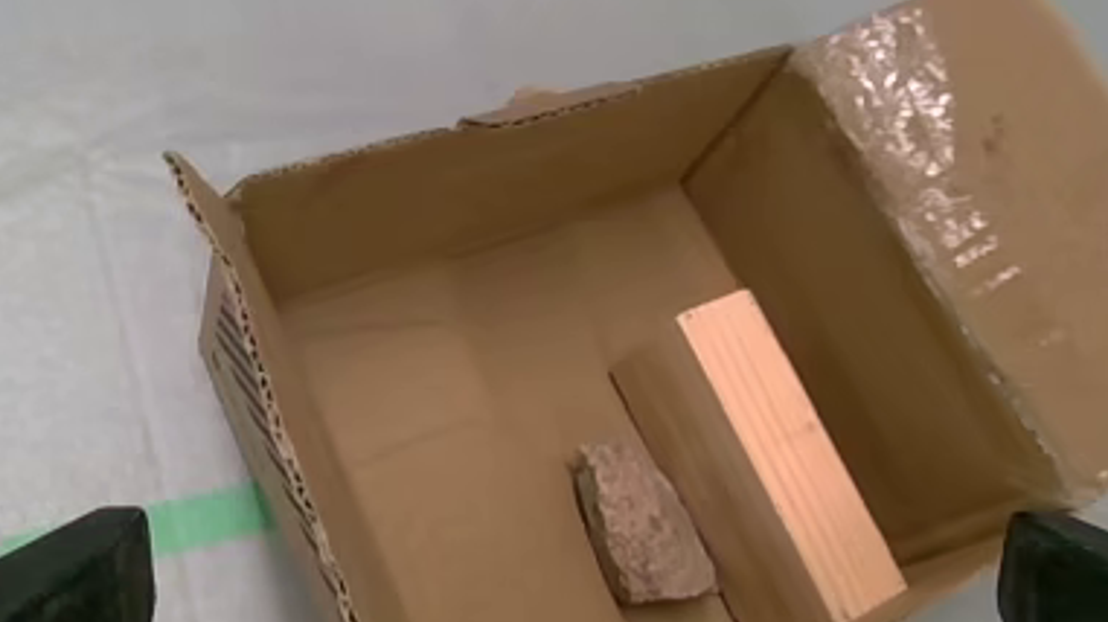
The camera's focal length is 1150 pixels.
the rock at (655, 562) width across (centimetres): 3.6
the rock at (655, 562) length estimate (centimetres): 6.2
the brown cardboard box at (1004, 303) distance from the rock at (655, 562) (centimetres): 14.9
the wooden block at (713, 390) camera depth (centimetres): 40.2
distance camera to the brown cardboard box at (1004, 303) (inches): 15.2
